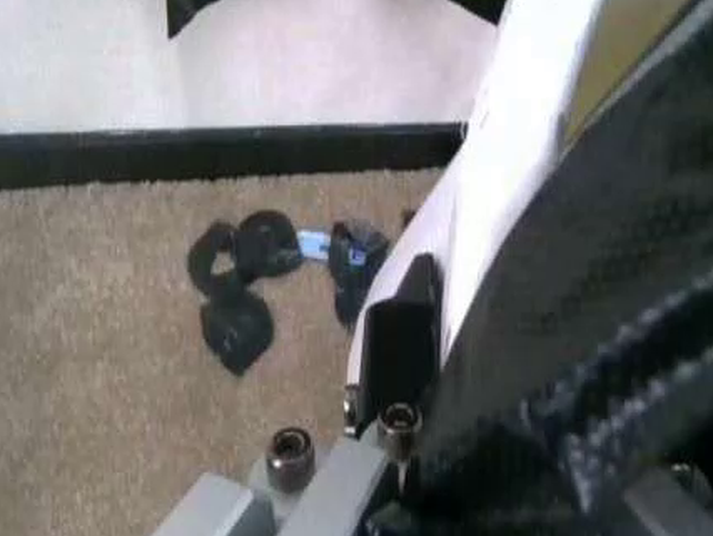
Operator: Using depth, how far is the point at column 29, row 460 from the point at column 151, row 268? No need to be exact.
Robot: 16 cm
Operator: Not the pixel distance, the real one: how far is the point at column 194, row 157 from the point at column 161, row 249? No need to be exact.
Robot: 8 cm
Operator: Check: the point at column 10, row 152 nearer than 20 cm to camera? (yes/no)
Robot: no
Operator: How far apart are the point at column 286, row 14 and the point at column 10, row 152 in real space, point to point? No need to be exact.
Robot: 26 cm
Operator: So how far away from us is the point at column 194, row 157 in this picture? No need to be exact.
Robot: 56 cm
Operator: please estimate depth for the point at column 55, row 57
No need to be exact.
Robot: 44 cm
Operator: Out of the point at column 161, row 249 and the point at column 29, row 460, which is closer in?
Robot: the point at column 29, row 460
